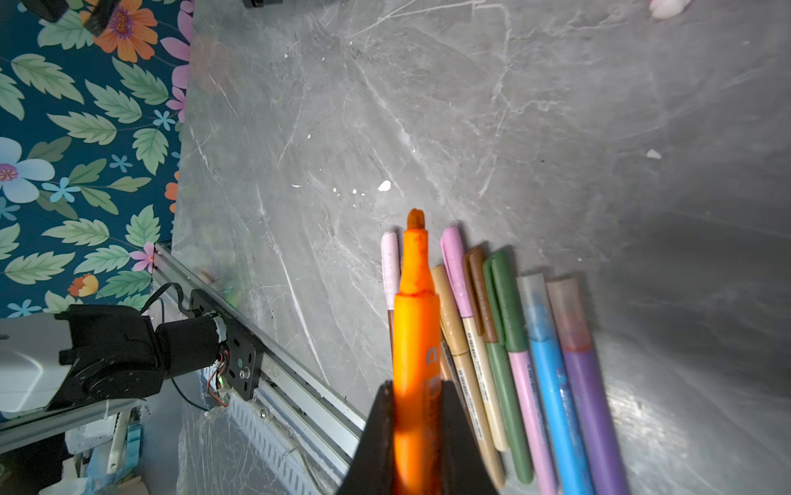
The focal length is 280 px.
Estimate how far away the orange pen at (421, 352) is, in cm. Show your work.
Actual size ≈ 1.4 cm
Edges: (393, 352), (441, 352)
Size in the image = 441 - 393 = 48 px
Depth = focal length × actual size / size in the image = 280 × 1.4 / 48 = 8.2 cm
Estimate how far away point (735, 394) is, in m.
0.126
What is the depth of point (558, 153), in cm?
16.7
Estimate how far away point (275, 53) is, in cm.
33.4
